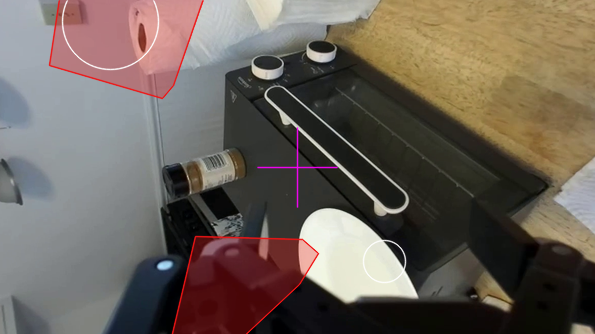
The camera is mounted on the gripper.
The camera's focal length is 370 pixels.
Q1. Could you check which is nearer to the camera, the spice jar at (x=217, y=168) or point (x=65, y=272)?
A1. the spice jar at (x=217, y=168)

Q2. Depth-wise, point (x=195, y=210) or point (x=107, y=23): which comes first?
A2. point (x=107, y=23)

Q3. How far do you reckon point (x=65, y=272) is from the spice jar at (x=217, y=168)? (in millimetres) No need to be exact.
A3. 1842mm

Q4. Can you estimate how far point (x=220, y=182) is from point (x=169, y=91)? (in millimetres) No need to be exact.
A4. 1261mm

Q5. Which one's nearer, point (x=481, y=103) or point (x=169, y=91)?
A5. point (x=481, y=103)

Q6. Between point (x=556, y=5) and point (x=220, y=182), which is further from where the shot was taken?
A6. point (x=220, y=182)

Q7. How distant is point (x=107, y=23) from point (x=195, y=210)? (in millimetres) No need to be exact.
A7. 942mm

